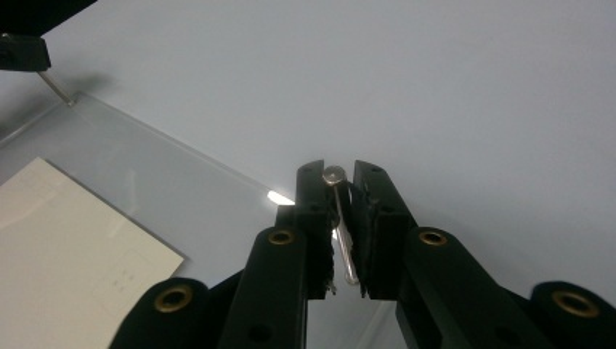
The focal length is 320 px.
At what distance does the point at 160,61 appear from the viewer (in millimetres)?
301

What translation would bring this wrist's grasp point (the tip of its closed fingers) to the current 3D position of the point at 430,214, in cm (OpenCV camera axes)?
(4.6, 1.1, 2.7)

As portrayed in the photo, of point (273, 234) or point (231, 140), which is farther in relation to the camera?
point (231, 140)

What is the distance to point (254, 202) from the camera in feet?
0.55

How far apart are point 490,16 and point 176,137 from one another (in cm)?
23.1

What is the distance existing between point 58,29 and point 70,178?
0.36 metres

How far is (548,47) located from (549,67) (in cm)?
1.9

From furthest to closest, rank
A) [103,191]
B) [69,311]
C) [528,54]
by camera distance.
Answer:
1. [103,191]
2. [528,54]
3. [69,311]

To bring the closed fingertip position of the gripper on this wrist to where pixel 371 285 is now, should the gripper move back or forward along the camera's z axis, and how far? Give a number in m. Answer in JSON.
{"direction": "back", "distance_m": 0.033}

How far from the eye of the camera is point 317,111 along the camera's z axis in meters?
0.20

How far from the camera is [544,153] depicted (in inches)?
5.61

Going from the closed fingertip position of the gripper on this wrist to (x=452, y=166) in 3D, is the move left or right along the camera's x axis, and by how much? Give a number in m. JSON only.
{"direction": "right", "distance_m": 0.061}

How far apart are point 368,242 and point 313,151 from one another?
4.17 inches

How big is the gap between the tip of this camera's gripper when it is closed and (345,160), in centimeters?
6.1

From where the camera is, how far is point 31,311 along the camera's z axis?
0.16 metres

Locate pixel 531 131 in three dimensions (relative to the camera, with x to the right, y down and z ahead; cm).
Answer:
(10.8, -2.0, 15.1)

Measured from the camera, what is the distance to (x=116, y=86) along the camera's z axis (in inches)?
11.55

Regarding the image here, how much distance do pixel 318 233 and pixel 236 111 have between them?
16.3cm

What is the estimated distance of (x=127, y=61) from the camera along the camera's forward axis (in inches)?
12.67

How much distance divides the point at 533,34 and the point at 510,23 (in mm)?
17

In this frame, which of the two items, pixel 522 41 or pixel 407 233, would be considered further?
pixel 522 41

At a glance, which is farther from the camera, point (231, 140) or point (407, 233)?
point (231, 140)

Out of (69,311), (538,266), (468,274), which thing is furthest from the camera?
(69,311)

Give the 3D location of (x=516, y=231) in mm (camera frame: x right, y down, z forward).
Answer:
(84, 23, 126)

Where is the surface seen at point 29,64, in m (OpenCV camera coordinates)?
(-0.215, -0.085, 0.243)

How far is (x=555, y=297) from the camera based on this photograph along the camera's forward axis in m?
0.06

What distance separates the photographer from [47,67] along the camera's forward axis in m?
0.25
